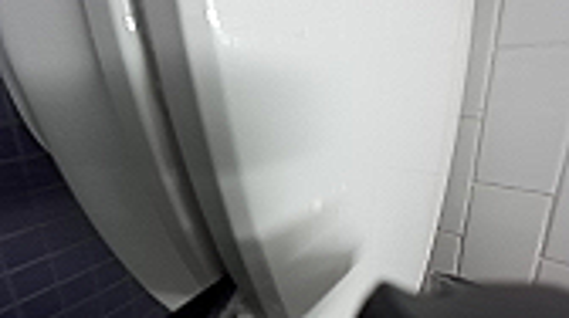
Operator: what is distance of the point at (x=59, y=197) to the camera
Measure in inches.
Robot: 17.9 inches
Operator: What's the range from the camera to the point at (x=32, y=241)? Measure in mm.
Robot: 435 millimetres
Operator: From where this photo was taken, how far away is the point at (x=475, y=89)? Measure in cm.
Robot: 37.5 centimetres
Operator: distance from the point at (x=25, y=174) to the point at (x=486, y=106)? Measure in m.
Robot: 0.612 metres
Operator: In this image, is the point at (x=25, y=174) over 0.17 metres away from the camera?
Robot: yes
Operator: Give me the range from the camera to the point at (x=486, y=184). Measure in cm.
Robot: 37.8 centimetres
